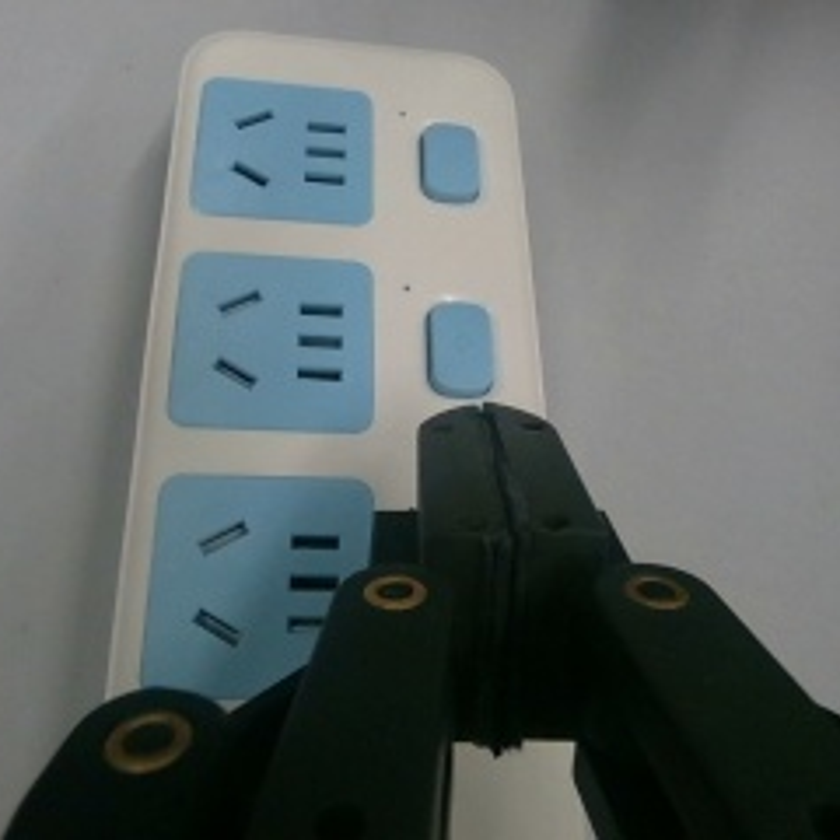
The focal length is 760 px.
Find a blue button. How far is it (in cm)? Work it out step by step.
Position in the image: (456, 323)
Edges: (428, 350), (491, 350)
Size in the image = 491 - 428 = 63 px
Real size ≈ 1.2 cm
Depth = focal length · real size / size in the image = 760 · 1.2 / 63 = 14.5 cm
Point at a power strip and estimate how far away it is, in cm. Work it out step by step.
Position in the image: (344, 323)
Edges: (149, 359), (542, 405)
Size in the image = √((542 - 149)² + (405 - 359)²) = 396 px
Real size ≈ 6.9 cm
Depth = focal length · real size / size in the image = 760 · 6.9 / 396 = 13.2 cm
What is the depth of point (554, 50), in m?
0.211
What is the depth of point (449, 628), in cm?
6.6
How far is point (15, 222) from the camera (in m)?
0.168
